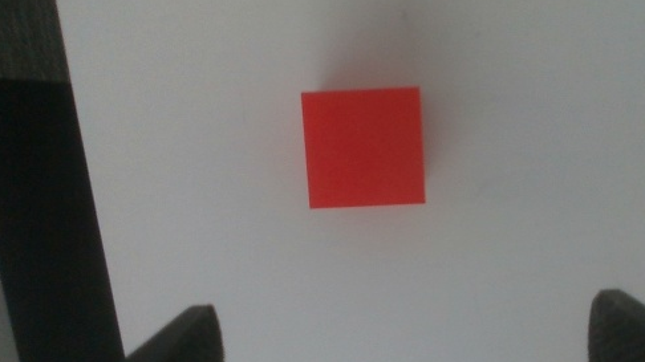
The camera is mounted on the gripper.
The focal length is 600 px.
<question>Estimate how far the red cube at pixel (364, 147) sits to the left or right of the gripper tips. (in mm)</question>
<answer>15mm to the left.</answer>
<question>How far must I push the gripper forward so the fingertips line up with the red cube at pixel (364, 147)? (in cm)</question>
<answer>13.5cm.</answer>
